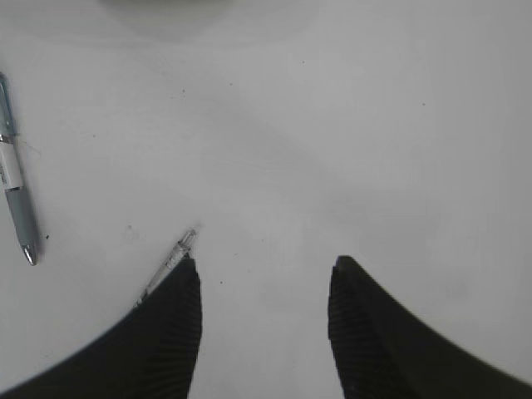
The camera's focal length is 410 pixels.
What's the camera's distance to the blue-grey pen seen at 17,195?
about 28.0 cm
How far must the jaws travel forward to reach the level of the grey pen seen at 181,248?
about 15.7 cm
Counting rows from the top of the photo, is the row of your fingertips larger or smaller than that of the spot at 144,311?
smaller
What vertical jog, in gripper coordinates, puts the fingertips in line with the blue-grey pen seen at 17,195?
down: 5.0 cm
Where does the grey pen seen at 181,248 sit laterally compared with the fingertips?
left: 5.8 cm
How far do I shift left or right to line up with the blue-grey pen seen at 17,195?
left: 16.4 cm
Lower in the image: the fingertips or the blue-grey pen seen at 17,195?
the fingertips
